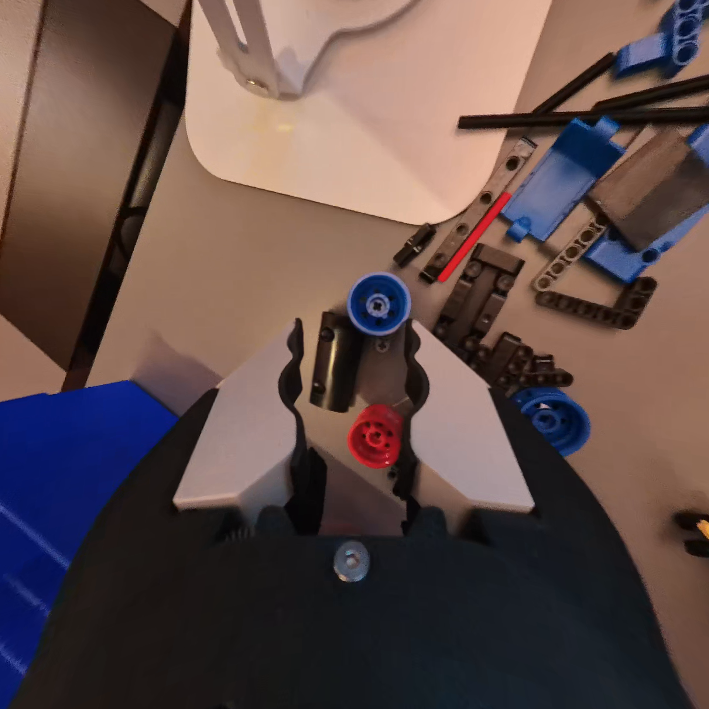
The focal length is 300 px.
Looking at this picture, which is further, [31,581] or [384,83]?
[31,581]

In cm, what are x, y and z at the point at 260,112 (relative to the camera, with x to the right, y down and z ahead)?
(-5.0, -12.7, 15.6)

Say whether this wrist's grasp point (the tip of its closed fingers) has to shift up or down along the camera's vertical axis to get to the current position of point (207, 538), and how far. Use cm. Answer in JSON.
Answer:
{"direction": "down", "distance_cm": 5.0}

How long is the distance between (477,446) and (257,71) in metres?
0.167

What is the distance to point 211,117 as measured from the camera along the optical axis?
164mm

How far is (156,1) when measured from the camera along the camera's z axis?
0.530 ft

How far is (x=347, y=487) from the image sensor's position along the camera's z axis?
19.8 centimetres

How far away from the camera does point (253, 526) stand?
2.58 inches

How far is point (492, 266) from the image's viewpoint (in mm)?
142

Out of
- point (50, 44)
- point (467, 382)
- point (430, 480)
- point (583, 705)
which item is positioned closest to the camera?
point (583, 705)

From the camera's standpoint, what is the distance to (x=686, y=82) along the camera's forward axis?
112mm

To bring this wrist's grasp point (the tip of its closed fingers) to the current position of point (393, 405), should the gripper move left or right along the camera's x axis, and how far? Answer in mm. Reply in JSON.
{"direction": "right", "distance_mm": 23}

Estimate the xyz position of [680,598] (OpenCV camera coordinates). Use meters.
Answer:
(0.170, 0.127, 0.155)

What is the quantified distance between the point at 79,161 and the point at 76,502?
0.698 feet

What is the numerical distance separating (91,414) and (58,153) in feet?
0.581

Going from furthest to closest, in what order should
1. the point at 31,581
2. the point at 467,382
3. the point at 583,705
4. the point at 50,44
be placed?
the point at 31,581
the point at 50,44
the point at 467,382
the point at 583,705

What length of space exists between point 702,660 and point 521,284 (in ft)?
0.732

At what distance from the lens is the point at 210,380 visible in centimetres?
20.9

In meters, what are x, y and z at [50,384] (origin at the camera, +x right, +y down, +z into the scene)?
(-0.263, 0.026, 0.257)

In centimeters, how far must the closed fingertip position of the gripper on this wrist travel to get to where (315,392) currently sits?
5.1

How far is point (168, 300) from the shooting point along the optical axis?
203 mm

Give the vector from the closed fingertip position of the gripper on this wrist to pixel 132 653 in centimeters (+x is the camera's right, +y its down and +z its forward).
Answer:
(-3.0, 5.6, -11.2)

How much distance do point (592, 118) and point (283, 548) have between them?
0.594 ft

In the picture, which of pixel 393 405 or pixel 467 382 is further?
pixel 393 405

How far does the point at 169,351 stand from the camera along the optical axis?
0.700ft

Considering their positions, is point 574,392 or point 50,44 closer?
point 574,392
